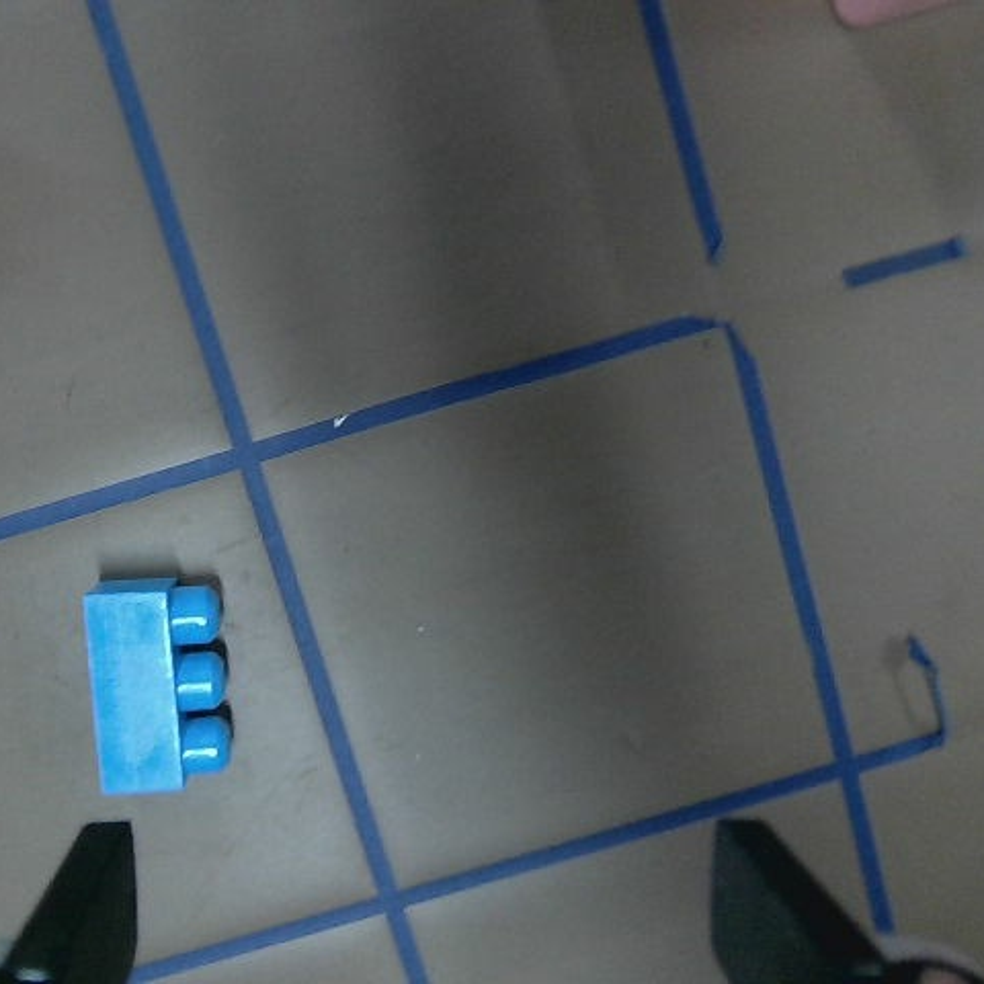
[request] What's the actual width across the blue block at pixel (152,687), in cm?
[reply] 5.9 cm wide.
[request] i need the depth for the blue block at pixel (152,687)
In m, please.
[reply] 0.430 m.
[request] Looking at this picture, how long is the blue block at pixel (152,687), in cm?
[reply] It's 9.7 cm long.
